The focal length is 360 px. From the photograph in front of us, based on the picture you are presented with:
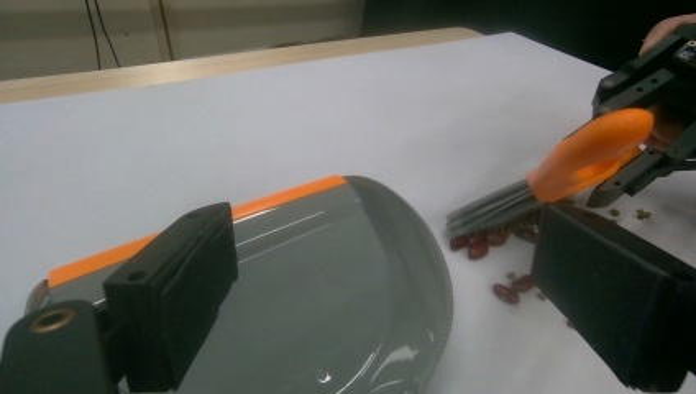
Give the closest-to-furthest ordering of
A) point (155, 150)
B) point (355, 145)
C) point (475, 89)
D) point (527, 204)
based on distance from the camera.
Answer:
point (527, 204) < point (155, 150) < point (355, 145) < point (475, 89)

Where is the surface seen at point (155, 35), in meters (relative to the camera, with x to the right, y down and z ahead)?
(-0.673, -0.565, 1.232)

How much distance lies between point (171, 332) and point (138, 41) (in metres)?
1.443

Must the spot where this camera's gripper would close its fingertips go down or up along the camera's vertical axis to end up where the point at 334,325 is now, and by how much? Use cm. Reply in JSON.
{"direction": "down", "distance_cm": 5.6}

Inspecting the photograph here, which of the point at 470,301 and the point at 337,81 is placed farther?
the point at 337,81

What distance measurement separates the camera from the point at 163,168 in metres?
0.250

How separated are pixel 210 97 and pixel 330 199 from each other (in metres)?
0.178

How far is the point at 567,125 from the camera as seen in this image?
0.380 m

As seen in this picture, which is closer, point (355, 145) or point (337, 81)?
point (355, 145)

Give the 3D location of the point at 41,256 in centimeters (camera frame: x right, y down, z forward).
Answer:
(-16.1, 3.1, 18.6)

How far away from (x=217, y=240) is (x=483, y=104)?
38.0 cm

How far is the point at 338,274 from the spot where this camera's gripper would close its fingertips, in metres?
0.093

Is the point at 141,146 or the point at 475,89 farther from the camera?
the point at 475,89

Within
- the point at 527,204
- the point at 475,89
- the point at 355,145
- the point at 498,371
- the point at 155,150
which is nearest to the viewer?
the point at 498,371

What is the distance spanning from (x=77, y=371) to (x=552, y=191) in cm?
21.2

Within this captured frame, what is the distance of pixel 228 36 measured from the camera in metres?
1.410

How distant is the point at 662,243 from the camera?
0.255m

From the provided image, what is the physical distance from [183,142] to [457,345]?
238mm

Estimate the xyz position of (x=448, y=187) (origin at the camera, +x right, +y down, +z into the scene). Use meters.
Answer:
(0.077, -0.007, 0.272)

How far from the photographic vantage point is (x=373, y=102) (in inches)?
14.29

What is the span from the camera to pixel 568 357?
17.9 cm

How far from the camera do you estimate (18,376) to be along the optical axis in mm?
48

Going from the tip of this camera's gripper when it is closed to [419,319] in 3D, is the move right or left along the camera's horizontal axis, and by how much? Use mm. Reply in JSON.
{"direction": "right", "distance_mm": 27}

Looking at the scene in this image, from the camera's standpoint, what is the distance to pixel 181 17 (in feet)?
4.147

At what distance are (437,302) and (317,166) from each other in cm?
13.3

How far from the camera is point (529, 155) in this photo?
0.325 m

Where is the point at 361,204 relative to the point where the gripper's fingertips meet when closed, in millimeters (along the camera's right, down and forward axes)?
(-1, -3, 122)
